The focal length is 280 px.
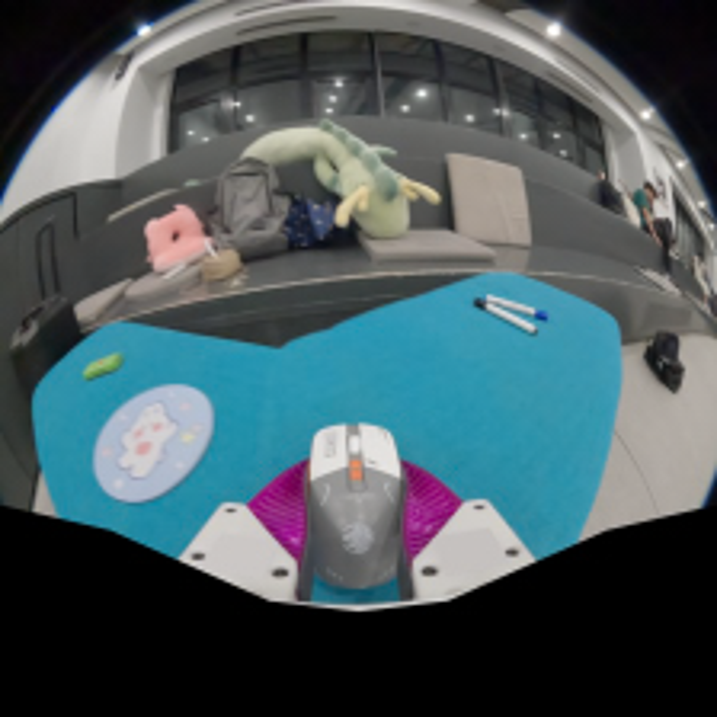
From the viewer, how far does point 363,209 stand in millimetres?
846

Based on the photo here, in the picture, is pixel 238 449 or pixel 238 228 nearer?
pixel 238 449

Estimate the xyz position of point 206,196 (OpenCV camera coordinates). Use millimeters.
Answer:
(-692, -729, 972)

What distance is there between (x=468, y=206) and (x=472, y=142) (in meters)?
0.927

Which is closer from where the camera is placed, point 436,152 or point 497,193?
point 497,193

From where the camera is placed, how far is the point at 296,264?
89.4cm

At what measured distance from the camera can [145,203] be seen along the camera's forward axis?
89.4 cm

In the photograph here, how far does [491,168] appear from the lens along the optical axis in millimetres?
1044

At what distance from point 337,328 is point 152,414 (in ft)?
1.088

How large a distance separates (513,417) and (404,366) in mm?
157

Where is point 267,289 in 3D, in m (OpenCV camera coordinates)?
(-0.246, -0.182, 0.711)

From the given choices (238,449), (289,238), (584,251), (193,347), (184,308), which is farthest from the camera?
(584,251)

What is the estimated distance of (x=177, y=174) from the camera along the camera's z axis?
4.077 ft

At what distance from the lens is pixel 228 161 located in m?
1.302

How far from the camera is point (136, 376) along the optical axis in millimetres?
378

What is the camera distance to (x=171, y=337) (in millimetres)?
496

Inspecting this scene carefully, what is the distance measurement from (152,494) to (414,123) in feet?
7.004

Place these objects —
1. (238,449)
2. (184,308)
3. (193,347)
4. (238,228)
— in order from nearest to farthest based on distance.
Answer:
(238,449) < (193,347) < (184,308) < (238,228)

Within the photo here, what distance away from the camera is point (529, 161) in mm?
1486

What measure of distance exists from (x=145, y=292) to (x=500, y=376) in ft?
3.506

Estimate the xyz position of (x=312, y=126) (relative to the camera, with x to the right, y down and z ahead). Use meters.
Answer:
(-0.296, -1.457, 1.286)

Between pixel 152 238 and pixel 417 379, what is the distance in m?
1.230
